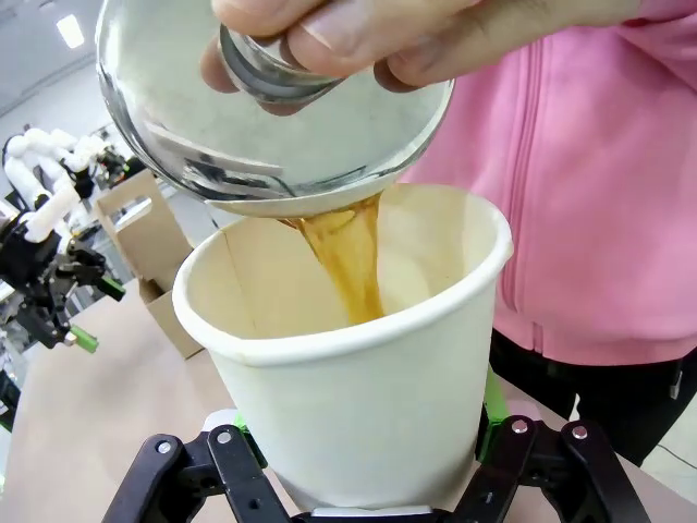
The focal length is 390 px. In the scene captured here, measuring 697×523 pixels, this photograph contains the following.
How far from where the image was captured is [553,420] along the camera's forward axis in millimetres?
262

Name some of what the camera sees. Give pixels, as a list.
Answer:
- cup [359, 360]
- amber drink [349, 256]

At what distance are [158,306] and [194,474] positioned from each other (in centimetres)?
39.6

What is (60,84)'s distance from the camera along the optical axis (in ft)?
13.202

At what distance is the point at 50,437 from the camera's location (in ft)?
1.332

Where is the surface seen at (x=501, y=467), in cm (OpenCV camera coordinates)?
(3.6, 4.6, 8.0)

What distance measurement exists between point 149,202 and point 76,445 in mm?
333

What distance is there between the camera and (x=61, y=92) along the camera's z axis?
407.2 cm

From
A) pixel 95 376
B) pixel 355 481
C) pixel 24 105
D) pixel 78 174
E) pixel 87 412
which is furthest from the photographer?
pixel 24 105

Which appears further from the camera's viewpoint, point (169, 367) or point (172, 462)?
point (169, 367)

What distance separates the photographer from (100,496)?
1.017 feet

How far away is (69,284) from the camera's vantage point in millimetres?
390

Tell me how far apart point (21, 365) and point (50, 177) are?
46.23 inches

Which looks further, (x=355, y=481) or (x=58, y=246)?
(x=58, y=246)

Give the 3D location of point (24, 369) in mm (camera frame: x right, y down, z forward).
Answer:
(-1851, 566, 1665)

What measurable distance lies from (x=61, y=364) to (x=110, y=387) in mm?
203

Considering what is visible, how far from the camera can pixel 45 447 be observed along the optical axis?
0.389m

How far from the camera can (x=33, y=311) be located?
13.42 inches
